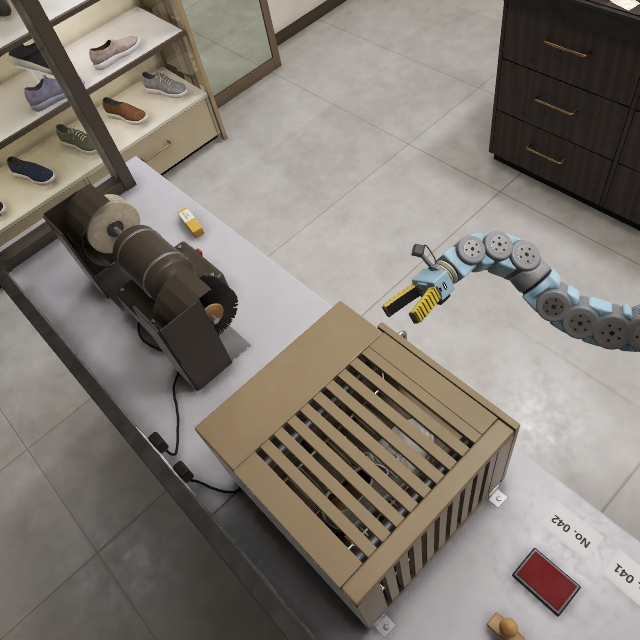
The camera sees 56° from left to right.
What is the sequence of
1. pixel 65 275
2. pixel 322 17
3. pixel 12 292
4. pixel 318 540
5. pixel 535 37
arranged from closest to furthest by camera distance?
pixel 318 540, pixel 12 292, pixel 65 275, pixel 535 37, pixel 322 17

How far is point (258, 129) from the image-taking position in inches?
138.89

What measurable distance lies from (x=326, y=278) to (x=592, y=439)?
1.313 m

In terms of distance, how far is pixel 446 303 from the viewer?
2635 mm

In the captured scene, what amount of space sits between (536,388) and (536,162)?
3.714ft

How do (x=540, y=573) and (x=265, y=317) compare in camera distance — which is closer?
(x=540, y=573)

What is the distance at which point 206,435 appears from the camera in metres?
1.082

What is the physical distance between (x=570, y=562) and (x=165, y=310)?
0.954m

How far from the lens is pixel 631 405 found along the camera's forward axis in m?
2.251

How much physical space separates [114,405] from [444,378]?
68.9 cm

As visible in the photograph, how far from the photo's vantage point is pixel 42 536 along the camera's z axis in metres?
2.307

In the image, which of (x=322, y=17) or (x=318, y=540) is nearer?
(x=318, y=540)

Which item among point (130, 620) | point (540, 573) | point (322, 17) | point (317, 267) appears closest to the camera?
point (540, 573)

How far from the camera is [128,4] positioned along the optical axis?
3152 mm

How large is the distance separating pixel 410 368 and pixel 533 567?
17.20 inches

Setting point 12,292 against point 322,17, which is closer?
point 12,292

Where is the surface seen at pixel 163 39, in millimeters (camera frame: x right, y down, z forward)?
(-770, -1380, 2946)

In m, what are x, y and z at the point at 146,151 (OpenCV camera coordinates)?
(-0.928, -0.901, 3.202)

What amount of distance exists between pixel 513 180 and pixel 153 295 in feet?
7.142

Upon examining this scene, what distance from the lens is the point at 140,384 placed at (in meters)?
1.491

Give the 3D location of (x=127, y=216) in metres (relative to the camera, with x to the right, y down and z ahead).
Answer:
(-0.511, -0.275, 1.590)

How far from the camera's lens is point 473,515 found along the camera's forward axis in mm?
1195

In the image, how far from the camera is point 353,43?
12.747 feet
